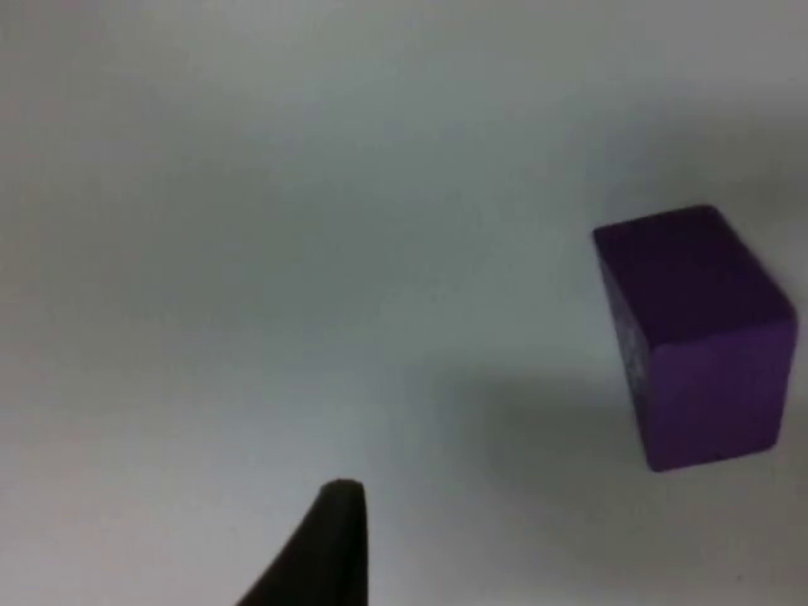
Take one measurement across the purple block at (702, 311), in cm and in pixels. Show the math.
Physical size ≈ 5.7 cm
Endpoints: (678, 209), (737, 456)
Size in the image = √((737 - 678)² + (456 - 209)²) = 254 px
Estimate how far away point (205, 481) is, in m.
0.186
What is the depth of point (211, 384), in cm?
18.6
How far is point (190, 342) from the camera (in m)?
0.186
